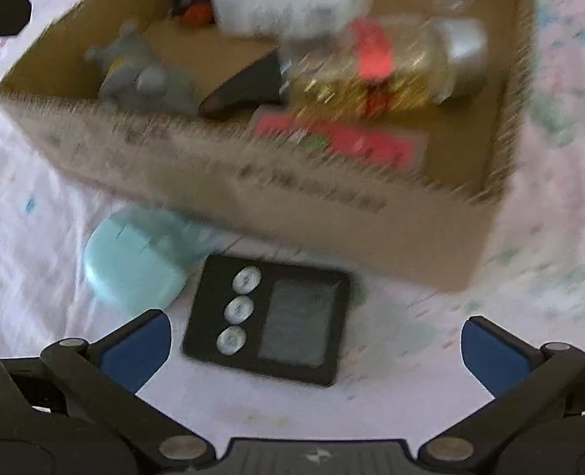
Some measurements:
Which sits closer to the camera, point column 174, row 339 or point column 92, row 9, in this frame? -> Point column 174, row 339
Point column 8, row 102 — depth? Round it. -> Around 19 centimeters
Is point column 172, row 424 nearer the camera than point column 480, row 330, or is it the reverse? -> Point column 172, row 424
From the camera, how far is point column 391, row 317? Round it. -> Around 19 centimeters
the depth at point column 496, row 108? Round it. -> Around 20 centimeters
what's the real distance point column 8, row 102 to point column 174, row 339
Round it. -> Around 15 centimeters
